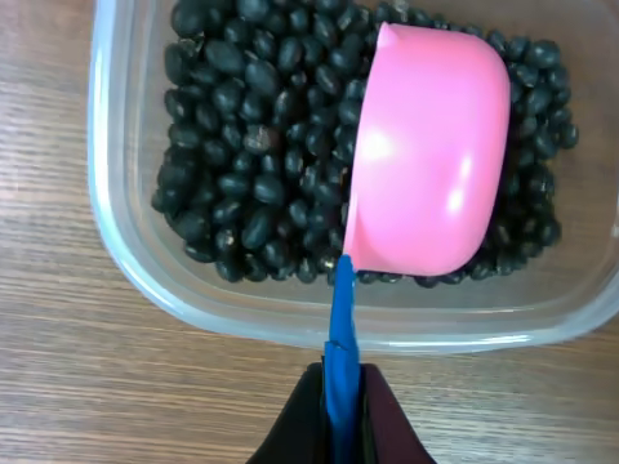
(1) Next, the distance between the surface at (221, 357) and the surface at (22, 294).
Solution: 8.1 cm
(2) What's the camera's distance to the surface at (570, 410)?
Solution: 20.1 cm
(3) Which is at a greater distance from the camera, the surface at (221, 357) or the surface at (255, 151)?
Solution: the surface at (221, 357)
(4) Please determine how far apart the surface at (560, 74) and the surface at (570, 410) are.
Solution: 16.5 cm
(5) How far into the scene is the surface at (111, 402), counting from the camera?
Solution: 18.0 cm
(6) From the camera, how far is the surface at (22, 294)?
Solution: 17.3 cm
